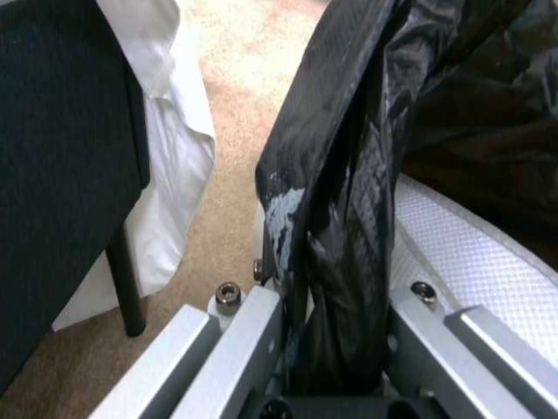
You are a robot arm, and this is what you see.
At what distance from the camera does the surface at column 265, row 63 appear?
about 879 millimeters
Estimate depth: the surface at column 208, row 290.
about 449 millimeters
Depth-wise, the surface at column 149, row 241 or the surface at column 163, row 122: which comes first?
the surface at column 163, row 122
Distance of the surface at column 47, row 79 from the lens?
about 146 millimeters
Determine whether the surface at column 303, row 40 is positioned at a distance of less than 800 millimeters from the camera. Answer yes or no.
no
